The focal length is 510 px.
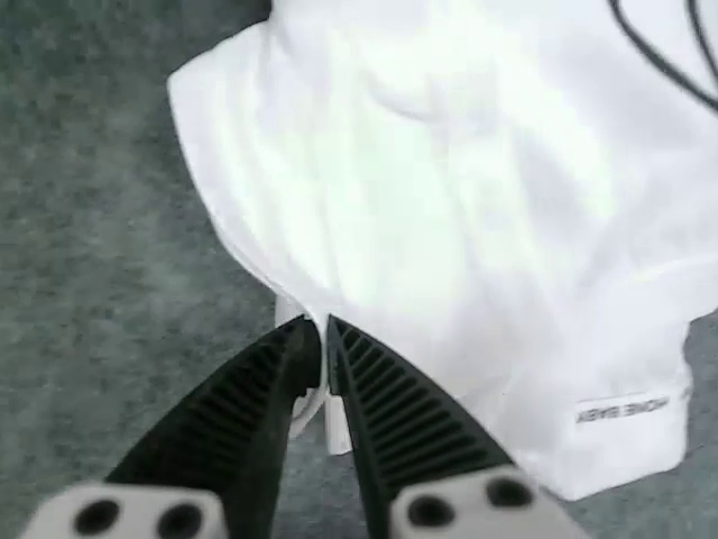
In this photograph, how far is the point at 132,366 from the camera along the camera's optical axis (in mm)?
188

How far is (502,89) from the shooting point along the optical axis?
5.62 inches

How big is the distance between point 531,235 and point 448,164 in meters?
0.034

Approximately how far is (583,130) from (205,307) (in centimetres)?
13.3

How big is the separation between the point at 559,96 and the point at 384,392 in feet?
0.323

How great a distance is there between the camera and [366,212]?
0.151 metres

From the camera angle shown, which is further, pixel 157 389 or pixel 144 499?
pixel 157 389

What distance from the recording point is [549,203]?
154mm

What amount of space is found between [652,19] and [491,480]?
130 millimetres

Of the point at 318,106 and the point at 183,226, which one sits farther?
the point at 183,226

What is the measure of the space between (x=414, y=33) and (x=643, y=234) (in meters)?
0.092

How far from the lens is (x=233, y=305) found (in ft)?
0.584

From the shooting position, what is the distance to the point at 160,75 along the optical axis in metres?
0.146

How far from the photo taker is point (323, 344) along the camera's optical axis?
5.25 inches

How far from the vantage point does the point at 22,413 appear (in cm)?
19.5

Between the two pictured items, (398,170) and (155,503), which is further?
(398,170)

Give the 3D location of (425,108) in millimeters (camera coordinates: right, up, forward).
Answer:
(20, 44, 143)

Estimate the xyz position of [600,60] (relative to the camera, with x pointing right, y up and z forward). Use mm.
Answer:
(69, 56, 142)

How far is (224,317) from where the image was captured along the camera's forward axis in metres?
0.180

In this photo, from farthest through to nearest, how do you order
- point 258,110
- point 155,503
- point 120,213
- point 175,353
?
point 175,353, point 120,213, point 258,110, point 155,503

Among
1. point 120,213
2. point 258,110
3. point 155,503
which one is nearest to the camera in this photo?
point 155,503

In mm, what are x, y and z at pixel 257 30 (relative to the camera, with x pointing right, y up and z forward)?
(-26, 62, 137)
